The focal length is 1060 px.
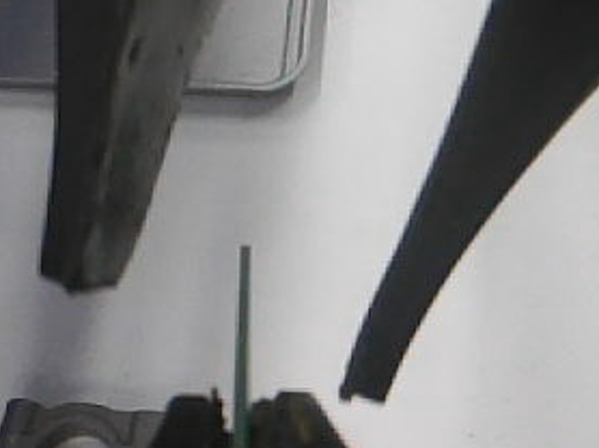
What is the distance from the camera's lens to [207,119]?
1.350ft

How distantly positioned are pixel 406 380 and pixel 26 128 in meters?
0.175

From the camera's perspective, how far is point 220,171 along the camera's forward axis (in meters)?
0.399

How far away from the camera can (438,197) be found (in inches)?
5.47

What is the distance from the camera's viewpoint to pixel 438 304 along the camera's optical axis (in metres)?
0.372

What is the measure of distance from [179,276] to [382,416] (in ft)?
0.284

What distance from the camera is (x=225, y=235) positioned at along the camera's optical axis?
38.5cm

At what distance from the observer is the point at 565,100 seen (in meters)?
0.134

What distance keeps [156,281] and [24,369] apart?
5.5 centimetres

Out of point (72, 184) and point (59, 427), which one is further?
point (59, 427)

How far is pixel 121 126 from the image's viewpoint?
0.458 ft

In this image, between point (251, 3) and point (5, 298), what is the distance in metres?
0.160

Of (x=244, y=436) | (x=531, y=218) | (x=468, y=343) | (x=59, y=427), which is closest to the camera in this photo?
(x=244, y=436)

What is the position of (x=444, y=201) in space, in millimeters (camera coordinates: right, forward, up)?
(19, 139, 3)

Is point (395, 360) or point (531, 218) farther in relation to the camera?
point (531, 218)

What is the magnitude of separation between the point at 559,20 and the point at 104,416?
9.65 inches

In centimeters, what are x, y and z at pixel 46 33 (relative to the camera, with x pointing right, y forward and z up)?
(-10.3, 42.7, 7.7)

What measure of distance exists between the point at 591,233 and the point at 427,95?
8.3 cm

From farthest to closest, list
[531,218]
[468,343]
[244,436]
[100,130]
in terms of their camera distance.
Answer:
1. [531,218]
2. [468,343]
3. [100,130]
4. [244,436]

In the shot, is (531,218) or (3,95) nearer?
(531,218)

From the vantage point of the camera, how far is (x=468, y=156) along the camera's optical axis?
0.136m

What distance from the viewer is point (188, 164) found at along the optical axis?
400 mm

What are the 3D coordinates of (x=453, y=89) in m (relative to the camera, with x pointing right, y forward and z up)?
(0.060, 0.419, 0.053)
